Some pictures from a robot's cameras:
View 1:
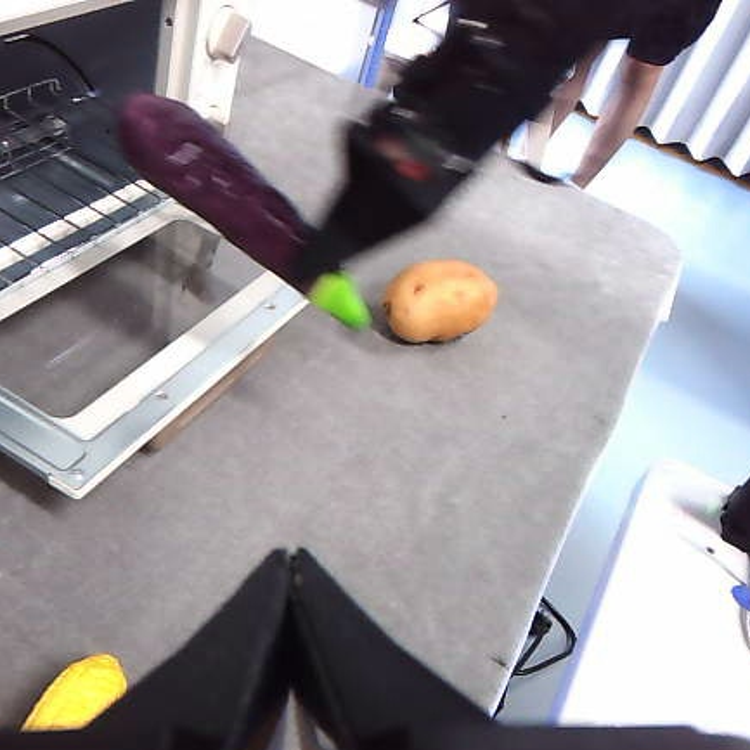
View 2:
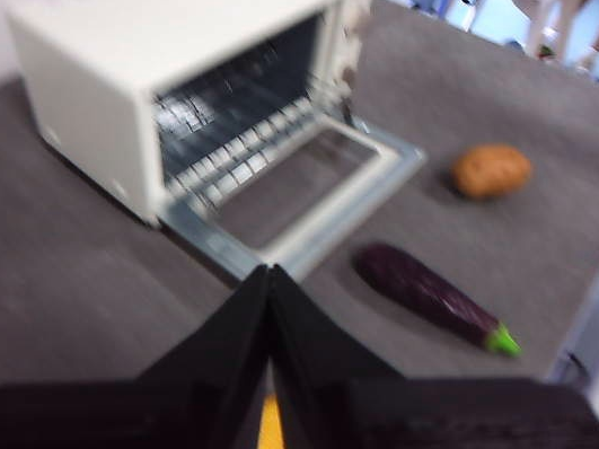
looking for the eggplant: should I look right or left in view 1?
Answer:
left
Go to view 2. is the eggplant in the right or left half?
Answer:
right
